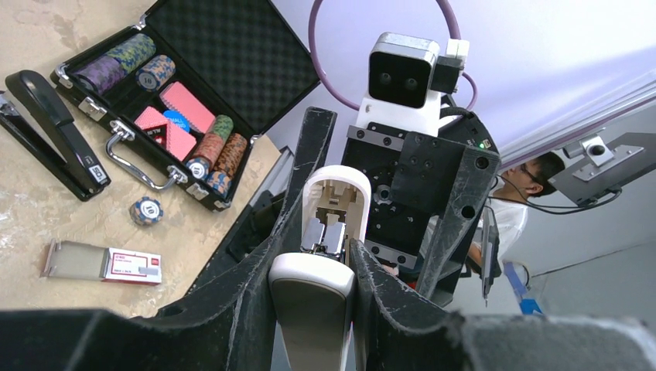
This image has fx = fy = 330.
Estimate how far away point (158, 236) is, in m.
0.475
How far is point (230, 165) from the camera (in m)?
0.608
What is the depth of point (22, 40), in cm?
43.4
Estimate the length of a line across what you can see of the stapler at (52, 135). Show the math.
Physical size ≈ 6.5 cm
Opposite edges: (31, 153), (73, 119)
Size in the image = √((73 − 31)² + (153 − 119)²) = 54 px
